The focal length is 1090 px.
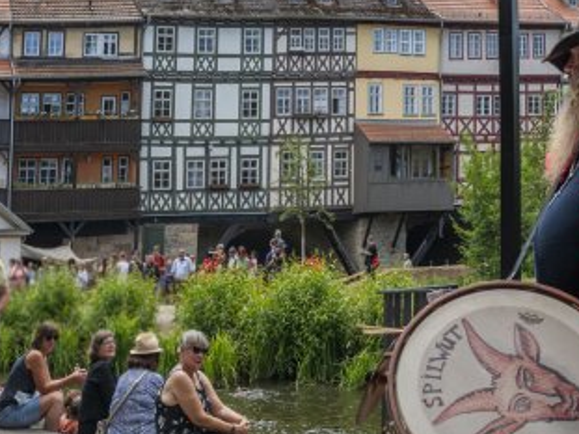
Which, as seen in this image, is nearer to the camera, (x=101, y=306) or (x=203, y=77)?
(x=101, y=306)

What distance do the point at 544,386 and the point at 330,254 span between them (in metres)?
38.8

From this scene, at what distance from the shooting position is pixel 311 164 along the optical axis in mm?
42069

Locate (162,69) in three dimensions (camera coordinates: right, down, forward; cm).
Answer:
(-492, -570, 4244)

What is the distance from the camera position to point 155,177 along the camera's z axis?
42314mm

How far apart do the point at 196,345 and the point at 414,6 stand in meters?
39.4

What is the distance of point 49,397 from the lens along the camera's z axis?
954cm

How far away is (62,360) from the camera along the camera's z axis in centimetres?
1728

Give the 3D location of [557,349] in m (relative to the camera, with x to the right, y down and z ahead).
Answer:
(0.65, 0.32, 2.66)

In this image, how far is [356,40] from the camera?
4452cm

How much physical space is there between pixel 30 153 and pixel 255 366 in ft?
91.2

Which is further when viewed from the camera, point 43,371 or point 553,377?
point 43,371

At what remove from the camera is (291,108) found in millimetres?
43670

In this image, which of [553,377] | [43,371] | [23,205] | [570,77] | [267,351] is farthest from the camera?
[23,205]

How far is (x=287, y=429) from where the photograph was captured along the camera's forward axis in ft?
36.8

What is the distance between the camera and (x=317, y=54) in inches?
1734

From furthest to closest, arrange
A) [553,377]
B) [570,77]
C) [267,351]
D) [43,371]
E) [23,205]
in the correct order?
[23,205] > [267,351] > [43,371] > [570,77] > [553,377]

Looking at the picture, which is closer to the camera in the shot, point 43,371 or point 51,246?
point 43,371

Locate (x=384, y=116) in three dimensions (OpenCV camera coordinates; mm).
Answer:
(3857, -4085, 44565)

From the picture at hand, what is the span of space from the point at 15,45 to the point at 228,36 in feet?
26.9

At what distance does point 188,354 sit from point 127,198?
112 ft

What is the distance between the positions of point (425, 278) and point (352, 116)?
14.3m

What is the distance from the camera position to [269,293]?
54.2ft
